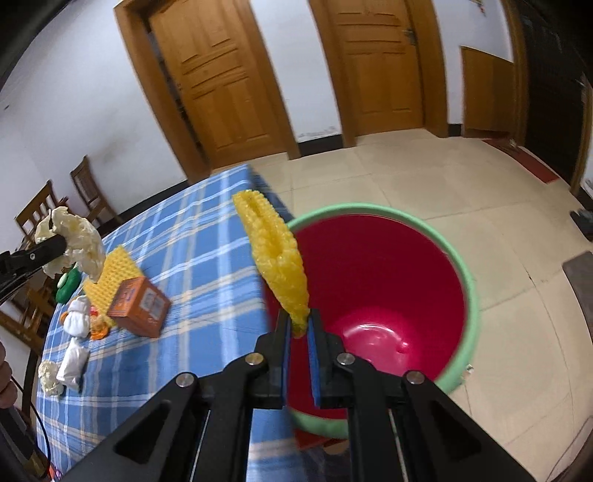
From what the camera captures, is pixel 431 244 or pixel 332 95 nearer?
pixel 431 244

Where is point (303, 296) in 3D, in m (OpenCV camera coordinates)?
(0.003, 0.021, 0.123)

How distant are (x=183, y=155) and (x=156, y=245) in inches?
67.00

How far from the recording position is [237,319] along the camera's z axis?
0.178 m

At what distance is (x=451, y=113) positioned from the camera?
132.2 cm

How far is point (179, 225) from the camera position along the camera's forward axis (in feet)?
1.034

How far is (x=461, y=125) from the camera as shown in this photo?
1.384 meters

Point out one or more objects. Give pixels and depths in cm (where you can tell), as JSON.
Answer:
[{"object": "wad", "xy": [76, 239]}, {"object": "red bucket", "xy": [469, 290], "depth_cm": 15.4}, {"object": "yellow foam net", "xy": [276, 260]}, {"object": "orange box", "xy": [141, 306], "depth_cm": 16.7}]

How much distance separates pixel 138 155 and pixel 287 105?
1.345 metres

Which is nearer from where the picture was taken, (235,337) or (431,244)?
(235,337)

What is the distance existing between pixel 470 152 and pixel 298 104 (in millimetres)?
1379

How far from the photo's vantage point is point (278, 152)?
6.047ft

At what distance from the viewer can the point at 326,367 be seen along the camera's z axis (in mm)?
75

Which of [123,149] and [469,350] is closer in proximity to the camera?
[469,350]

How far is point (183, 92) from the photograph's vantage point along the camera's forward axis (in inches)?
55.76

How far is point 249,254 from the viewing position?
22.6cm

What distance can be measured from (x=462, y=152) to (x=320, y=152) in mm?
1162

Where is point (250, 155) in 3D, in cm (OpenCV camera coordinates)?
(-42.9, -92.7, 190.0)
